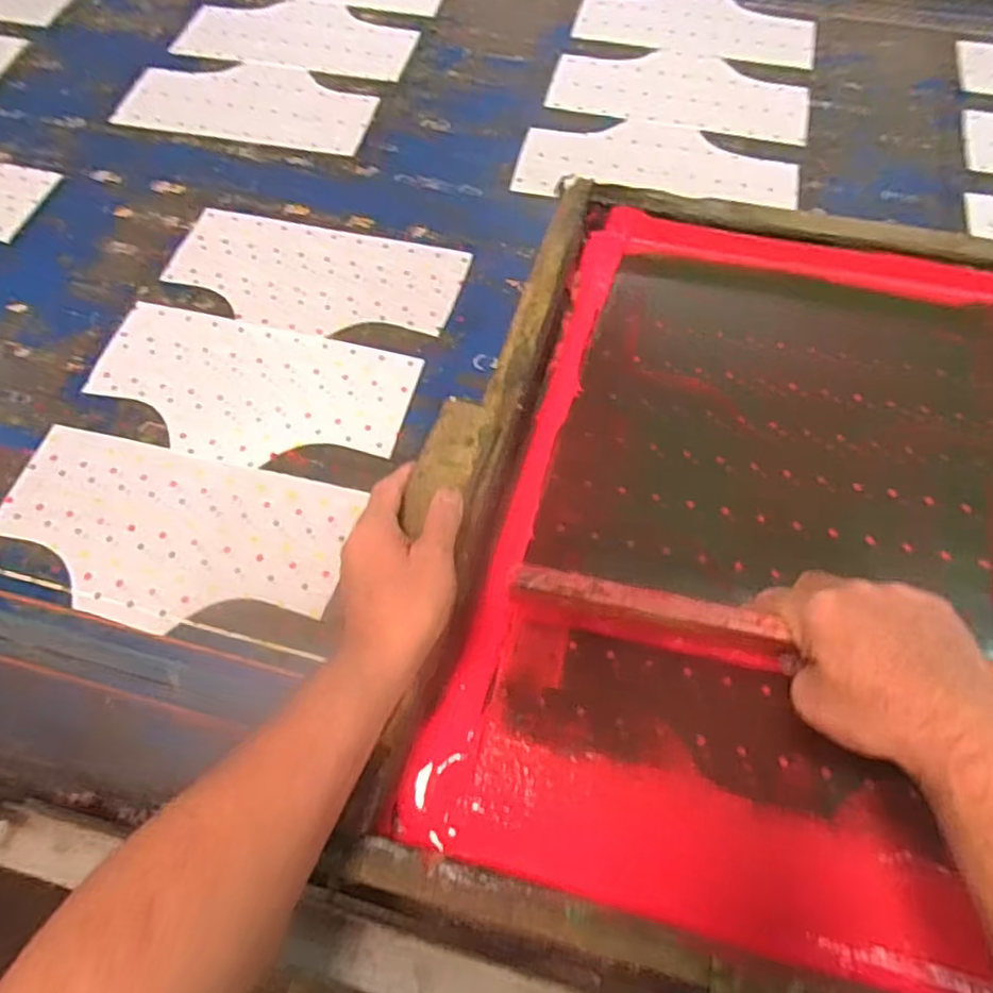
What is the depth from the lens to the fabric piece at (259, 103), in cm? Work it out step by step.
Edge pixels: (132, 87), (371, 119)
Physical size across the line of sight ≈ 30.2 cm
Size in the image = √((371 − 132)² + (119 − 87)²) = 241 px
Focal length ≈ 690 px
Depth = focal length × physical size ÷ size in the image = 690 × 30.2 ÷ 241 = 86.5 cm
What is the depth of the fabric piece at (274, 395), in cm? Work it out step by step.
Edge pixels: (95, 365), (401, 426)
Physical size across the line of sight ≈ 29.4 cm
Size in the image = √((401 − 95)² + (426 − 365)²) = 312 px
Depth = focal length × physical size ÷ size in the image = 690 × 29.4 ÷ 312 = 65.0 cm
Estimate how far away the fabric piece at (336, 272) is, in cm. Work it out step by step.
Edge pixels: (173, 256), (454, 305)
Physical size across the line of sight ≈ 29.8 cm
Size in the image = √((454 − 173)² + (305 − 256)²) = 285 px
Depth = focal length × physical size ÷ size in the image = 690 × 29.8 ÷ 285 = 72.1 cm
